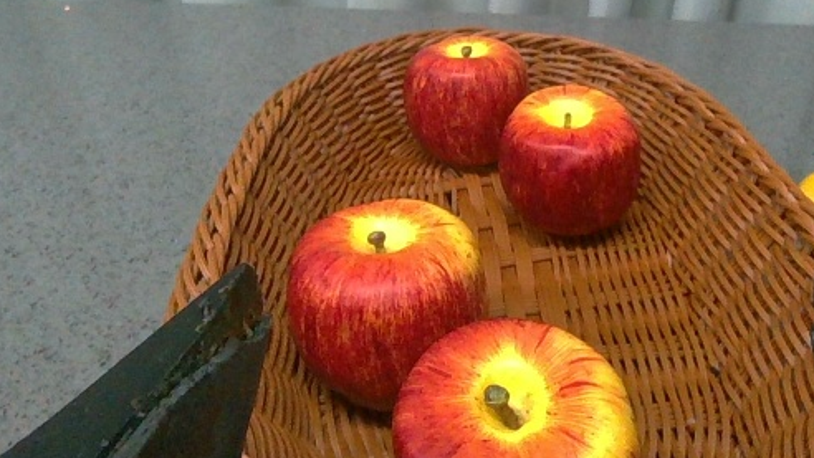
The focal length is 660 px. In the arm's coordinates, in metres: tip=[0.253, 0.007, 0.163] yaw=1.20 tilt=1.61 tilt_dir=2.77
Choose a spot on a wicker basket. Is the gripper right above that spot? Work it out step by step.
Wicker basket: pixel (717, 273)
Where the gripper would land: below the picture
Offset right in the picture ≈ 0.107 m
Offset up in the picture ≈ 0.145 m
Picture right, in the arm's axes = (cos(yaw), sin(yaw)) = (cos(1.20), sin(1.20)) = (0.362, 0.932)
Picture up, in the arm's axes = (-sin(yaw), cos(yaw)) = (-0.932, 0.362)
Move = offset right × picture right + offset up × picture up = 0.107 × (0.362, 0.932) + 0.145 × (-0.932, 0.362) = (-0.096, 0.152) m
Target = tip + move = (0.253, 0.007) + (-0.096, 0.152) = (0.157, 0.159) m
Distance to move = √((-0.096)² + 0.152²) = 0.180 m
Lined up (within 0.02 m)? 0.180 ≥ 0.02, so no
